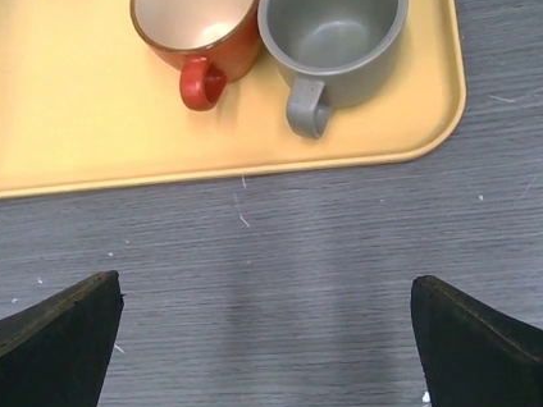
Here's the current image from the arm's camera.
Q1. Is the tiny orange cup at (195, 1) less than 20 centimeters away from where the picture was taken?
[A] No [B] Yes
A1. [A]

Q2. How far from the camera would you say the surface at (140, 62) is?
[A] 51 centimeters [B] 30 centimeters
A2. [B]

Q3. Of the two, the surface at (459, 305) and the surface at (254, 5), which is closest to the camera?
[A] the surface at (254, 5) [B] the surface at (459, 305)
A3. [B]

Q4. How far would I have to move to get from the surface at (5, 344) to the tiny orange cup at (195, 1) in a straight line?
[A] 22 centimeters [B] 14 centimeters [C] 35 centimeters
A4. [A]

Q5. Which has more distance from the camera: the surface at (5, 344) or the surface at (324, 388)?
[A] the surface at (324, 388) [B] the surface at (5, 344)
A5. [A]

